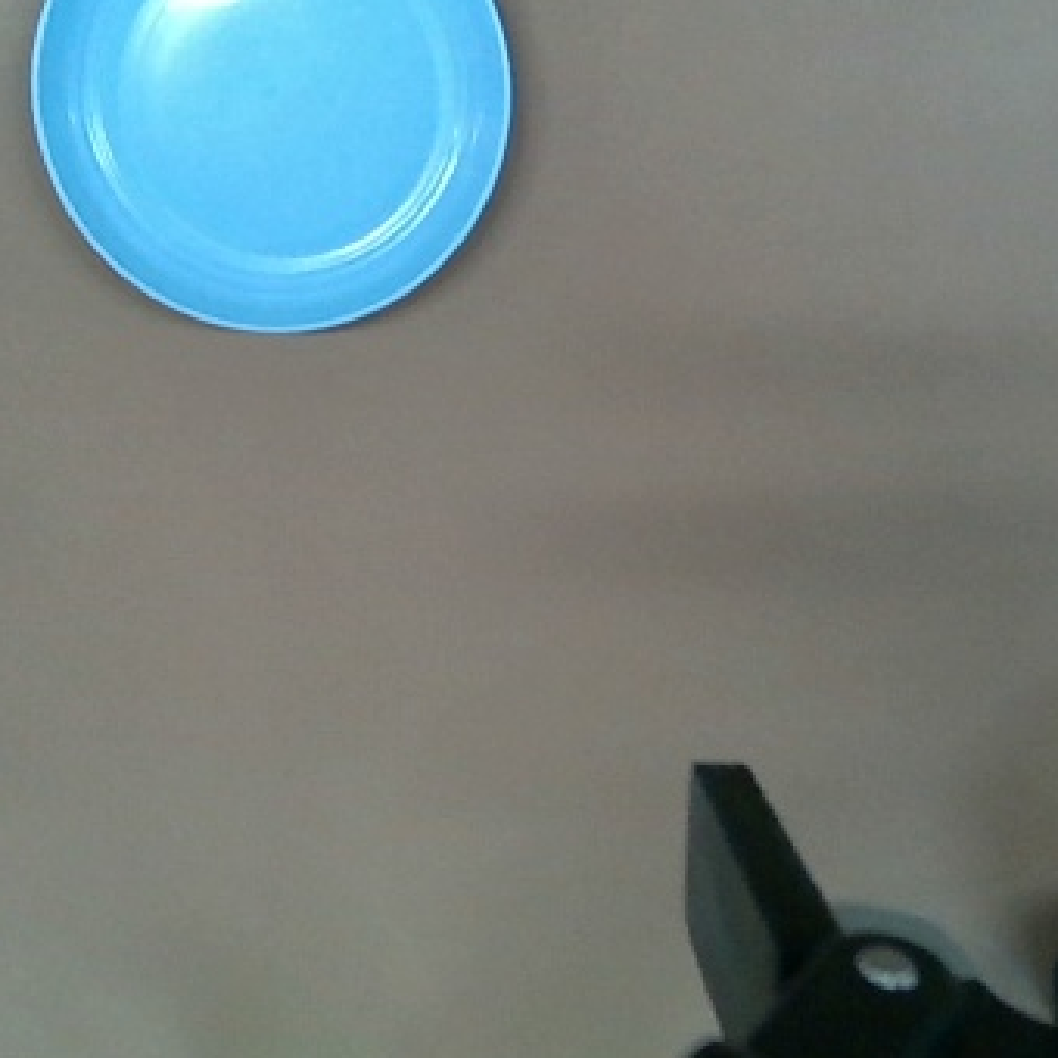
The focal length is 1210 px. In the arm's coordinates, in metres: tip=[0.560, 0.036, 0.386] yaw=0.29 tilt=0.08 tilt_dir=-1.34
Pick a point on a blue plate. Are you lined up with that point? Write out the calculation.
Blue plate: at (275, 91)
Spot straight below the gripper: (396, 314)
Gap right in the picture ≈ -0.051 m
Gap up in the picture ≈ 0.100 m
Picture right, in the arm's axes = (cos(yaw), sin(yaw)) = (cos(0.29), sin(0.29)) = (0.958, 0.286)
Picture up, in the arm's axes = (-sin(yaw), cos(yaw)) = (-0.286, 0.958)
Move = gap right * picture right + gap up * picture up = -0.051 * (0.958, 0.286) + 0.100 * (-0.286, 0.958) = (-0.077, 0.081) m
Goal = tip + move = (0.560, 0.036) + (-0.077, 0.081) = (0.483, 0.117) m
Distance to move = sqrt((-0.077)^2 + 0.081^2) = 0.112 m
Lined up (within 0.02 m)? 0.112 >= 0.02, so no
